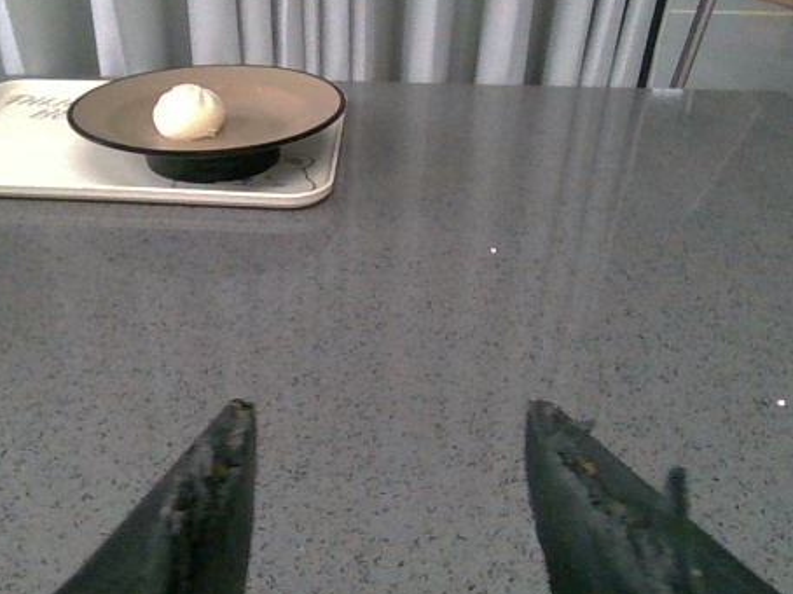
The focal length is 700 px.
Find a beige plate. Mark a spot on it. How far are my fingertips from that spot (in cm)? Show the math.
Where the fingertips would meet: at (375, 419), depth ≈ 10.0 cm
Beige plate: at (275, 105), depth ≈ 63.1 cm
Forward = object depth - fingertip depth = 63.1 - 10.0 = 53.1 cm
Right of the fingertips ≈ -4.9 cm
Down from the fingertips ≈ -16.6 cm
Straight-line distance = sqrt(forward^2 + right^2 + down^2) = sqrt(53.1^2 + (-4.9)^2 + (-16.6)^2) = 55.8 cm
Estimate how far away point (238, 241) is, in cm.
47.8
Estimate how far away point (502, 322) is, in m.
0.40
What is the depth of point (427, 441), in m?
0.31
